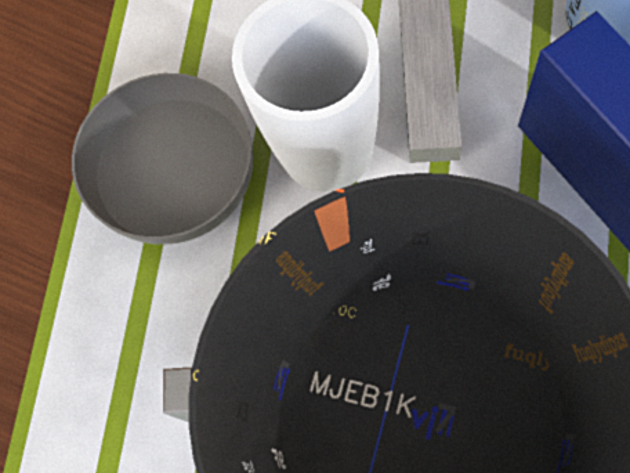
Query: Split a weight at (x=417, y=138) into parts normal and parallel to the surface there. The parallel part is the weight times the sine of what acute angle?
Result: About 0 degrees
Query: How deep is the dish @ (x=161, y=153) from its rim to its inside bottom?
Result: About 1.5 centimeters
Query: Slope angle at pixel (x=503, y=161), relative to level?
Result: About 0 degrees
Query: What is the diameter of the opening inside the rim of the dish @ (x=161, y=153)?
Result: About 7.1 centimeters
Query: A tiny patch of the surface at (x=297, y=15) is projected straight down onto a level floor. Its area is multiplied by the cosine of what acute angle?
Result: About 89 degrees
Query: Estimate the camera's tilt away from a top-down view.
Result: About 20 degrees
